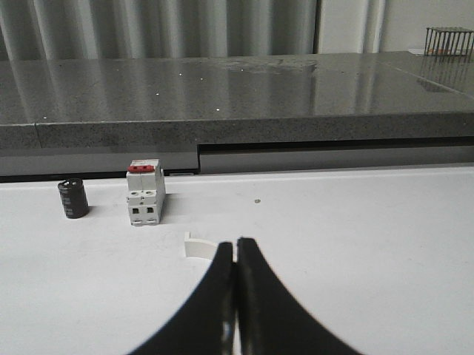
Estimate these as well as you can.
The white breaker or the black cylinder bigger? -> That's the white breaker.
